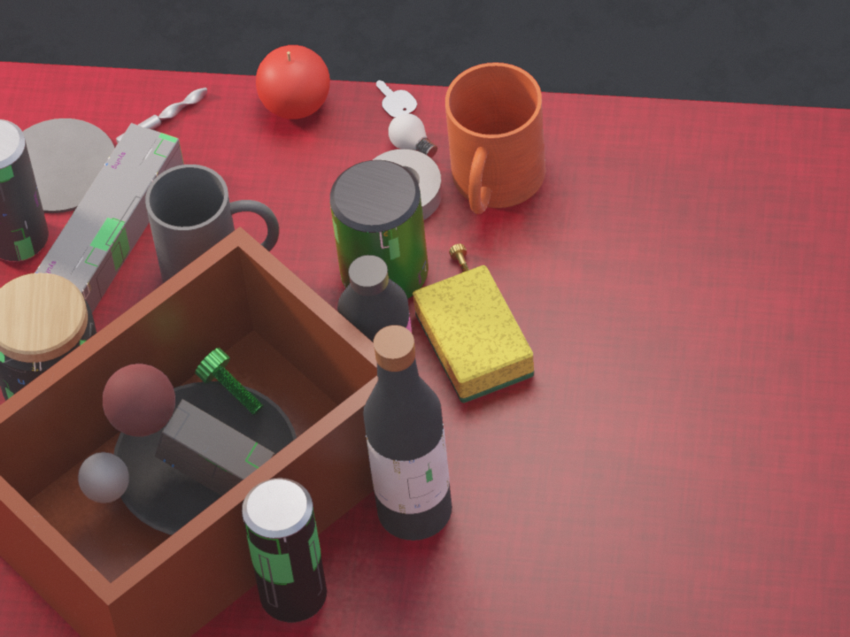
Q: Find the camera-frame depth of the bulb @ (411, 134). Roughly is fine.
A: 290 centimeters
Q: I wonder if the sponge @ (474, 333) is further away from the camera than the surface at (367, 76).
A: no
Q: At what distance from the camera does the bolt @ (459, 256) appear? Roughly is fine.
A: 285 centimeters
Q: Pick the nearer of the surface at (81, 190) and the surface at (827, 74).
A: the surface at (81, 190)
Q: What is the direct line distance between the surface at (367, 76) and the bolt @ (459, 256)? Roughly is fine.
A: 129 centimeters
